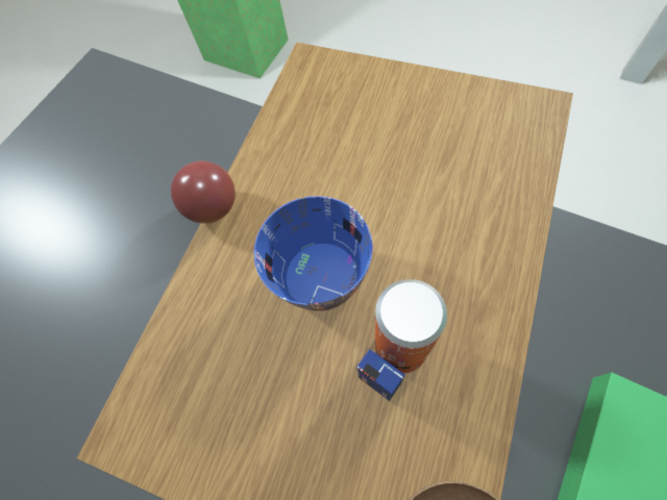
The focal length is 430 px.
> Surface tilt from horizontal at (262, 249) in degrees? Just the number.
82
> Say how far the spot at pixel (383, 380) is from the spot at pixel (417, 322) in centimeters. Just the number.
7.6
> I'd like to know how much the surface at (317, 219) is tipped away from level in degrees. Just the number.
78
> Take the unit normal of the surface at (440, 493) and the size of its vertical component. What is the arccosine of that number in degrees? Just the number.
61
